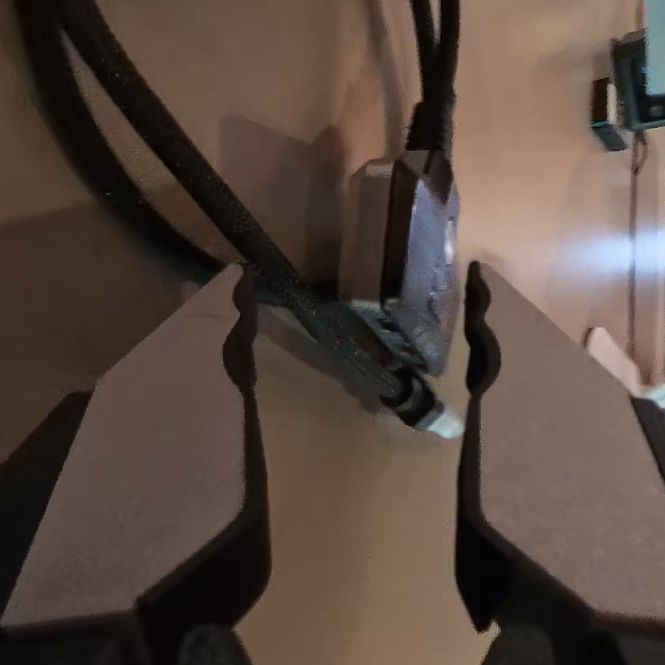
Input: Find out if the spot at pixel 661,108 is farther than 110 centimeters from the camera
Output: Nope.
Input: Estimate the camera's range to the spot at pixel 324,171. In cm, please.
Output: 19.5 centimeters.
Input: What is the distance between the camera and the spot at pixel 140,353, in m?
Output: 0.103 meters.
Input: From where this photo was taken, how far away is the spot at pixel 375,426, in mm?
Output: 217 millimeters.
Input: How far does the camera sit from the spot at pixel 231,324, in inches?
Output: 4.3 inches.
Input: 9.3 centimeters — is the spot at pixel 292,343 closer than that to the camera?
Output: Nope.
